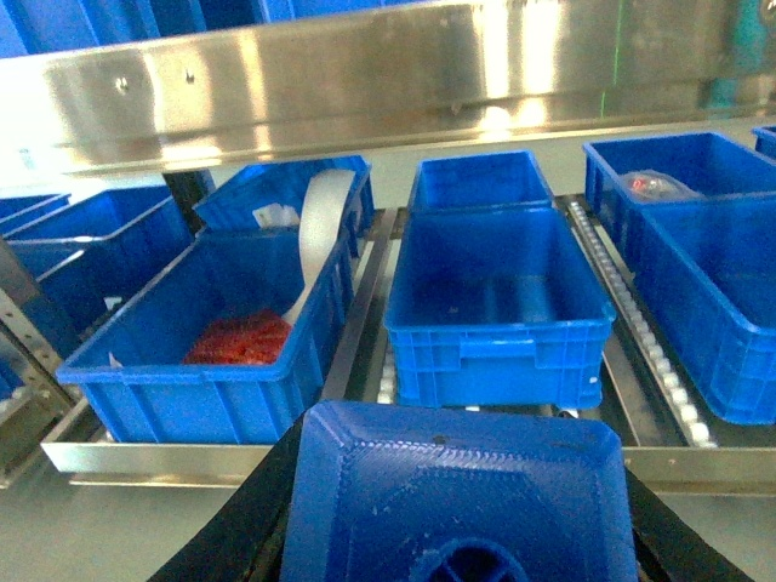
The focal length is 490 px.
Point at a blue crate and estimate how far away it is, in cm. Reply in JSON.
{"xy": [505, 300], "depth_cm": 103.2}
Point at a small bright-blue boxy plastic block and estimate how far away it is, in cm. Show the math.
Pixel: (410, 494)
Endpoints: (294, 491), (626, 491)
Size in pixels = 626 - 294 = 332 px
True size ~ 4.4 cm
Depth = focal length * true size / size in pixels = 490 * 4.4 / 332 = 6.5 cm
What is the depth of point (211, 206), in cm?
111.8
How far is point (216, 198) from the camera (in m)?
1.105
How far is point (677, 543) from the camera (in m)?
0.063
